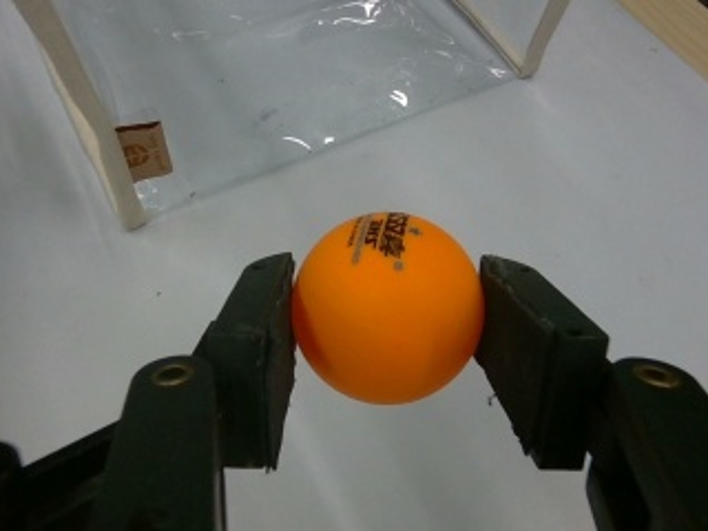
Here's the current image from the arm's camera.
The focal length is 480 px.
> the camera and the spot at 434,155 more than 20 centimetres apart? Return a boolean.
true
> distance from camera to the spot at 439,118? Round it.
Its depth is about 27 centimetres.
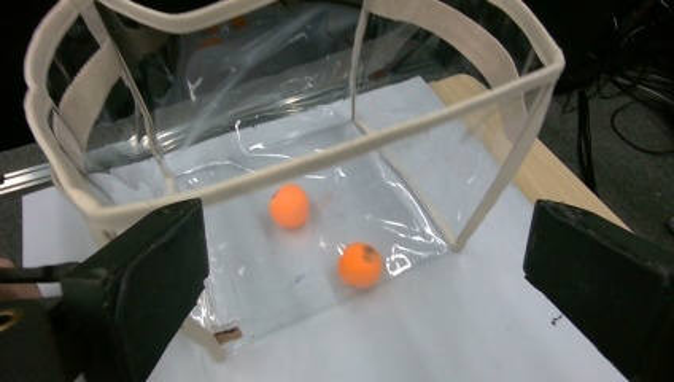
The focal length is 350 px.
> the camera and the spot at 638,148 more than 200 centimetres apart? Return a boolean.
false
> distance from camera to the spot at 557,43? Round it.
Its depth is about 130 centimetres.
